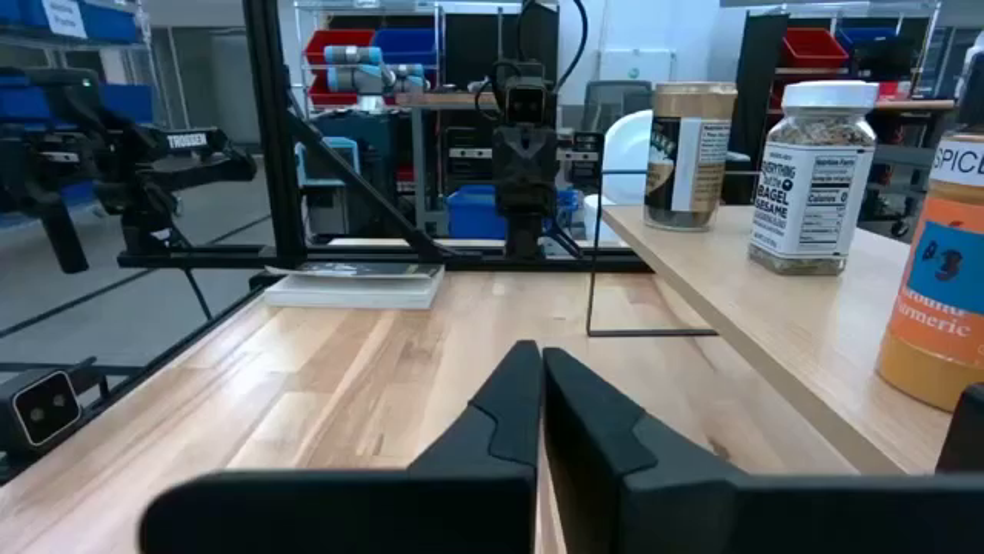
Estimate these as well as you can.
**Question:** Quick check: width of the tan-lidded jar near (x=692, y=105)?
**Answer:** 2.2 inches

**Question:** I'm wondering how far the tan-lidded jar near (x=692, y=105) is from the white-lidded jar near (x=818, y=154).
**Answer:** 4.6 inches

**Question:** Quick question, how long is the white-lidded jar near (x=818, y=154)?
**Answer:** 4.1 inches

**Question:** Let me know the length of the tan-lidded jar near (x=692, y=105).
**Answer:** 4.3 inches

**Question:** Which one is more in the foreground, the tan-lidded jar near (x=692, y=105) or the white-lidded jar near (x=818, y=154)?
**Answer:** the white-lidded jar

